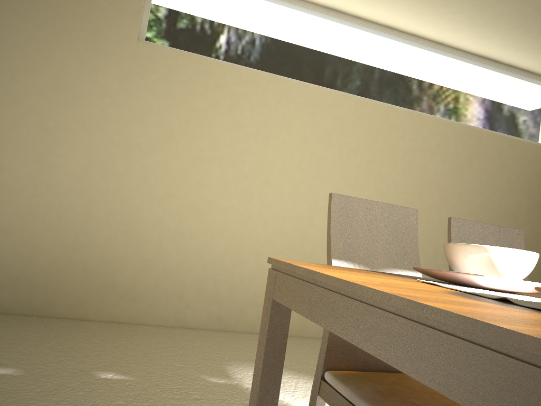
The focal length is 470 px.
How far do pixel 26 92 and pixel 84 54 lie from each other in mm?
512

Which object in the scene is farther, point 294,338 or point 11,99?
point 294,338

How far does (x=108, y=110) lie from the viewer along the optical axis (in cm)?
363

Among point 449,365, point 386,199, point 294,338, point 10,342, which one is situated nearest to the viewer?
point 449,365

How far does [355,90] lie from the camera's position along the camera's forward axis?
14.5 feet

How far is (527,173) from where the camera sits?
4.92m

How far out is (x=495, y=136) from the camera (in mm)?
4797

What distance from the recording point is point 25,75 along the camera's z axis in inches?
136

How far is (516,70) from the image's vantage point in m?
5.02

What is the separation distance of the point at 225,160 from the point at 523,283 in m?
3.02

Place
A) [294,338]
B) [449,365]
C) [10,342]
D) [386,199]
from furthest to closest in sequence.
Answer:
[386,199] > [294,338] > [10,342] > [449,365]

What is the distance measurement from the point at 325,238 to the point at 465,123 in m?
2.00

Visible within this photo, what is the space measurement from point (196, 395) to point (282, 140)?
2341 millimetres

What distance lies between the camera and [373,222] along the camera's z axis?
1.59 m

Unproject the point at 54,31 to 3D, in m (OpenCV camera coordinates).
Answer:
(-1.63, -1.29, 3.52)

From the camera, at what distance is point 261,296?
399cm

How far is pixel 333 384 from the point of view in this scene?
134cm

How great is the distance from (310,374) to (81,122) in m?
2.48

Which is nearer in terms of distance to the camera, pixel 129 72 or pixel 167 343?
pixel 167 343

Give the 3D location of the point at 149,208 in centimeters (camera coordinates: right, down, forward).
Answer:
(-96, 4, 372)

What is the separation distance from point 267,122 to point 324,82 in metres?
0.74

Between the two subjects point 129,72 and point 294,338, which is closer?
point 129,72

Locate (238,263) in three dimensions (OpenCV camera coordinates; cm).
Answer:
(-27, 51, 393)
